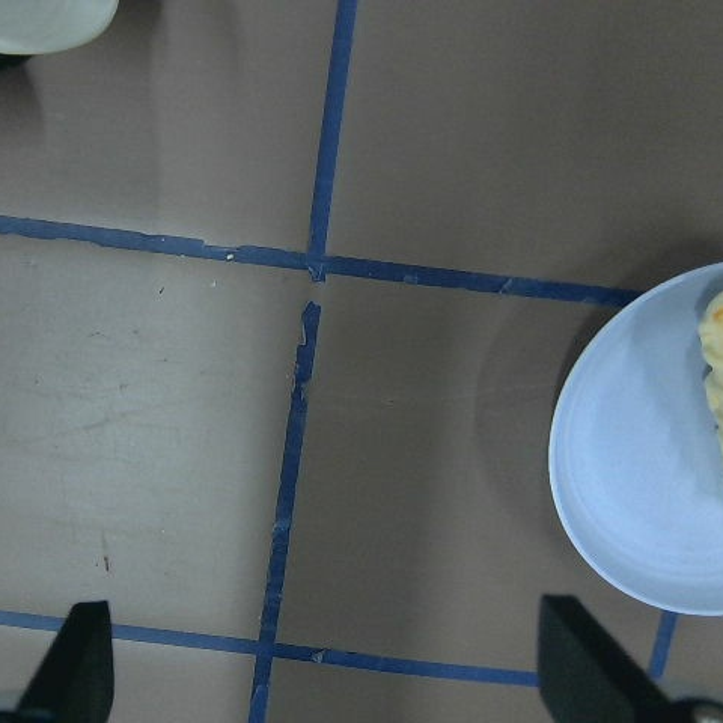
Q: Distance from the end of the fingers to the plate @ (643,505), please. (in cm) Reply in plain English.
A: The fingertips are 32.3 cm from the plate @ (643,505).
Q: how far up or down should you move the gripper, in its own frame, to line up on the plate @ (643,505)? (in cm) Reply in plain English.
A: For the arm to point straight at the plate @ (643,505), its up/down shift in the gripper frame is 5.1 cm down.
